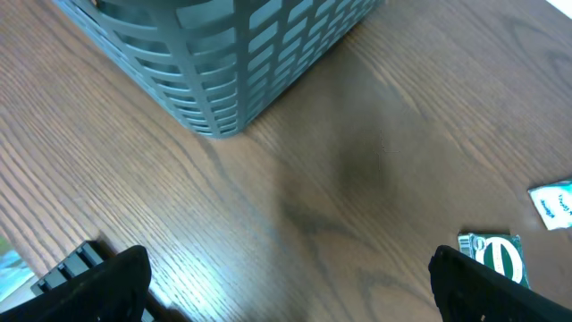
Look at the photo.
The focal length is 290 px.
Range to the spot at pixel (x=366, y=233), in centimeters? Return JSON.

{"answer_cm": 34.0}

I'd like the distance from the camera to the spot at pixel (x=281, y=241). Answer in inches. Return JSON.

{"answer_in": 12.9}

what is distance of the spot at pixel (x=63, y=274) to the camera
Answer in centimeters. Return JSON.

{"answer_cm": 28.0}

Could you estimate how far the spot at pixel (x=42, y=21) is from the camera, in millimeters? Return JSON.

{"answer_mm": 365}

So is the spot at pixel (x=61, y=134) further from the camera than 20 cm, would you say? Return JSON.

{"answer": true}

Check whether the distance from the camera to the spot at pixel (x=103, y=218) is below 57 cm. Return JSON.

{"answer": true}

